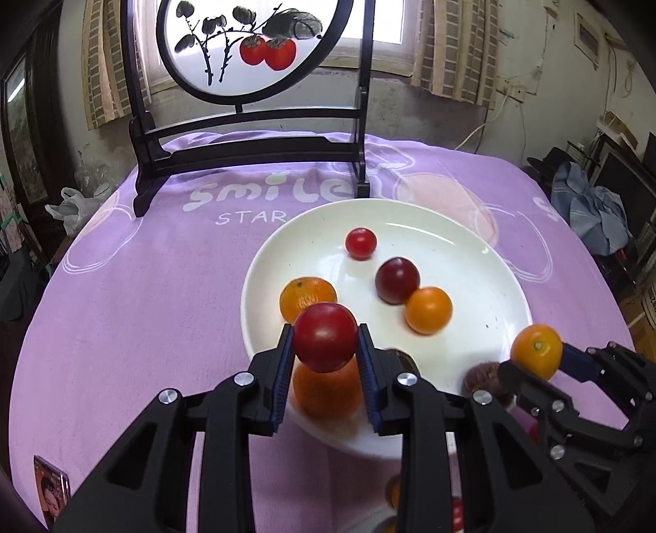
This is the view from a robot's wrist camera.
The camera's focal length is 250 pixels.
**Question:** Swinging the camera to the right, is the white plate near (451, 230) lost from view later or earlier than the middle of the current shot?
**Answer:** Later.

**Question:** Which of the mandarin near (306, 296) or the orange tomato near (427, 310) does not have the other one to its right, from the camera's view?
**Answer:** The orange tomato.

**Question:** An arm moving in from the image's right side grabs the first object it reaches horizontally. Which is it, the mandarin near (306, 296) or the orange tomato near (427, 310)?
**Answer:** The orange tomato.

